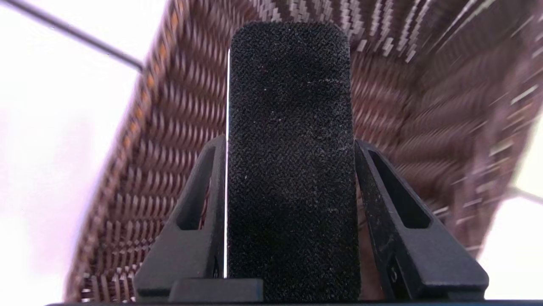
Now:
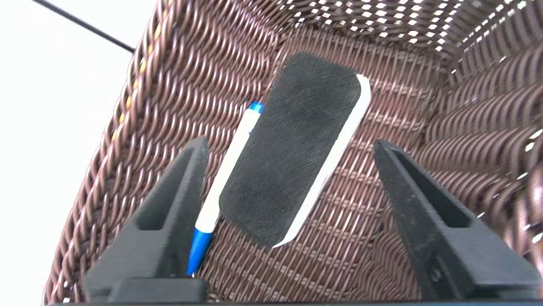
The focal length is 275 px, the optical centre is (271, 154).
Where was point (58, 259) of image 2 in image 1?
[79, 253]
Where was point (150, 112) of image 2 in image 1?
[157, 119]
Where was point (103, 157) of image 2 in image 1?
[118, 159]
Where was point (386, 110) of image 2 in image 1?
[367, 111]
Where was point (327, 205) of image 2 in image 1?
hidden
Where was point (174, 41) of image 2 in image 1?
[178, 56]
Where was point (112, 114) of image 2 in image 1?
[124, 122]
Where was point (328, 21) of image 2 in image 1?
hidden
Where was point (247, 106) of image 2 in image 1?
hidden
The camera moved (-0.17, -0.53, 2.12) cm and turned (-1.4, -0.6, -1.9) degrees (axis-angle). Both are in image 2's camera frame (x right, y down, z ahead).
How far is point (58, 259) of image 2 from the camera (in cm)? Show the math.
Match in image 1: (79, 253)
Lens distortion: small
With the camera's turn undone = (79, 253) rotated by (1.4, 0.6, 1.9) degrees = (82, 239)
Shift in x = 82 - 58 = 24 px
Pixels from centre = 82 - 271 = -189 px
Depth = (focal length · move right - pixels from centre · move ahead) / shift = (275 · (-0.17) - (-189) · 2.12) / 24 = (-46.75 - (-400.68)) / 24 = 353.93 / 24 = 14.7 cm
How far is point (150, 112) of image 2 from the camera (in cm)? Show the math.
Match in image 1: (157, 119)
Lens distortion: small
With the camera's turn undone = (157, 119) rotated by (1.4, 0.6, 1.9) degrees = (161, 109)
Shift in x = 161 - 150 = 11 px
Pixels from centre = 161 - 271 = -110 px
Depth = (focal length · move right - pixels from centre · move ahead) / shift = (275 · (-0.17) - (-110) · 2.12) / 11 = (-46.75 - (-233.2)) / 11 = 186.45 / 11 = 16.9 cm
